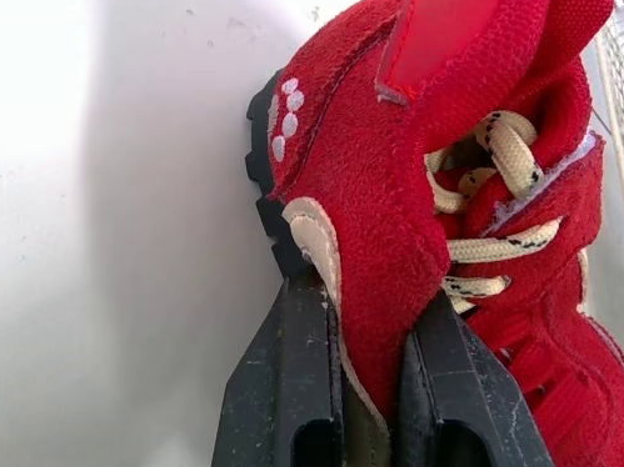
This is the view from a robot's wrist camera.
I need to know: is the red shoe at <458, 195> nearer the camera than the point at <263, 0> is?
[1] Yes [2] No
1
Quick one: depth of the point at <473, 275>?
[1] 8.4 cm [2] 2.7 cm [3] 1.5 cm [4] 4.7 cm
1
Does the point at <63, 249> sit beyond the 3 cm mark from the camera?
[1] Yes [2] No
1
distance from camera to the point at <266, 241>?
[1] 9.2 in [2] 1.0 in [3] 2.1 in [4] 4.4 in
4
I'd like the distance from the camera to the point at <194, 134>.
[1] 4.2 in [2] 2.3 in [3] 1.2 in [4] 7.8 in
1
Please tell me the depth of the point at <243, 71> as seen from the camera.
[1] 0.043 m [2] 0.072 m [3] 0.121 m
3
